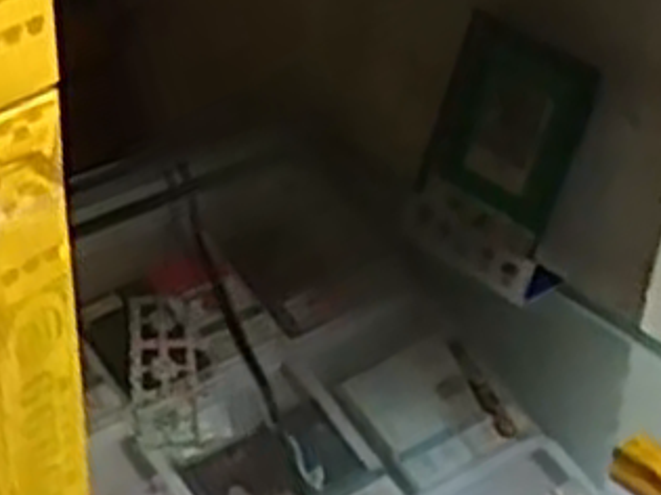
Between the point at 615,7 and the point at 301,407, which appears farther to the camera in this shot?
the point at 301,407

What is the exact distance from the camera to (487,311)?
1.022 metres

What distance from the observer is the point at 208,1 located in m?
1.155

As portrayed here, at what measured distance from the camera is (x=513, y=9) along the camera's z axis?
0.933 metres

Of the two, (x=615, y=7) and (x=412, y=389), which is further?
(x=412, y=389)

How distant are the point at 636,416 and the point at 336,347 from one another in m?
0.212

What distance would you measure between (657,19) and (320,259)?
0.305 metres

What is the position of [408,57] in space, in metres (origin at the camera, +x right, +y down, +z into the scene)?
(0.055, -0.133, 1.024)

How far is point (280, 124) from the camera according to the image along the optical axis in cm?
114.9

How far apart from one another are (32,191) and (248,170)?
0.530 meters

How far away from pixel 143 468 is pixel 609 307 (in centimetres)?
32.4

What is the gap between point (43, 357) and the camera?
57.9 centimetres

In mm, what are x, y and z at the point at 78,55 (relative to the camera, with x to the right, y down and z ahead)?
(-215, -165, 1271)

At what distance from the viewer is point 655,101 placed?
0.900m

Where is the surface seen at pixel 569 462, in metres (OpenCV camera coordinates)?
(0.169, 0.152, 1.011)

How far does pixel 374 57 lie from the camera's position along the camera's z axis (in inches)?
41.52

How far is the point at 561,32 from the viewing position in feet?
2.980

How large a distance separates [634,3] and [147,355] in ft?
1.203

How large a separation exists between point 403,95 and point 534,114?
132mm

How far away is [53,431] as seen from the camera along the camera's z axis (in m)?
0.604
